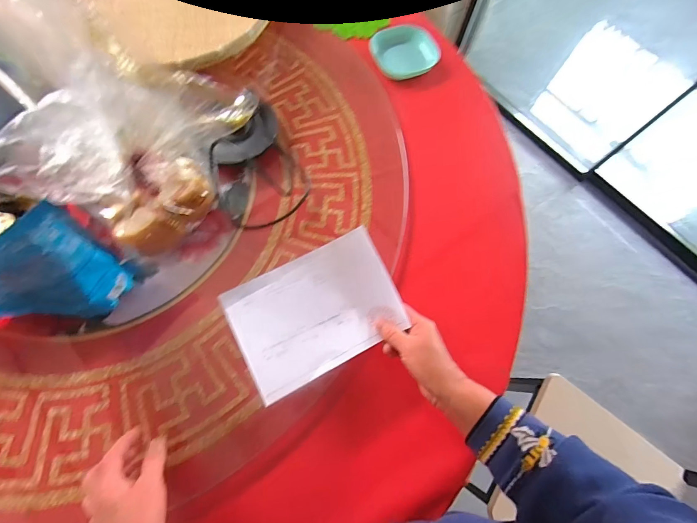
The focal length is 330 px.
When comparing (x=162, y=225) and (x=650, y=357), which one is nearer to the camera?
(x=162, y=225)

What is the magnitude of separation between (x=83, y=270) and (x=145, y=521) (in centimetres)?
28.5

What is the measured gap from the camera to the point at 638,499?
262 millimetres

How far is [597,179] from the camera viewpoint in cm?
156.3

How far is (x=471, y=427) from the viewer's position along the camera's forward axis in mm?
358

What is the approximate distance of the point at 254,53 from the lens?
68.6 centimetres

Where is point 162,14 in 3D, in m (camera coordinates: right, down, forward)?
(-0.396, -0.525, 0.703)

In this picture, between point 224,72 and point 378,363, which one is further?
point 224,72

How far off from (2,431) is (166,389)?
0.208m

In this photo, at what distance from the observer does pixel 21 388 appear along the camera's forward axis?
0.453 meters

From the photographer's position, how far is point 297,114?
642mm

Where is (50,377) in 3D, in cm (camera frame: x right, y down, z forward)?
(-41.3, 16.0, 45.8)

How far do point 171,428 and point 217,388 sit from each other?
74 mm

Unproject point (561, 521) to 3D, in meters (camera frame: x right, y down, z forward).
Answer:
(0.191, 0.233, 0.296)

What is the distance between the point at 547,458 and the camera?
316 millimetres

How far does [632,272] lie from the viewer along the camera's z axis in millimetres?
1487

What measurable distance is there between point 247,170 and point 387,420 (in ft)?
1.522

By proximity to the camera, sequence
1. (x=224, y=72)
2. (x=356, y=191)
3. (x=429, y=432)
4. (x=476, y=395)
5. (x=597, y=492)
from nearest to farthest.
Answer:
(x=597, y=492)
(x=476, y=395)
(x=429, y=432)
(x=356, y=191)
(x=224, y=72)

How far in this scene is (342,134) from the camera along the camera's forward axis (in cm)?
62.3

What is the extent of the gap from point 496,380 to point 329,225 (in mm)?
357

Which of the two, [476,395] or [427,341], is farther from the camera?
[427,341]

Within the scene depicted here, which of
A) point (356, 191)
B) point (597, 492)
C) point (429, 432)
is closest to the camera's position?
point (597, 492)

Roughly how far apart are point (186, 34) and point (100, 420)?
724 mm
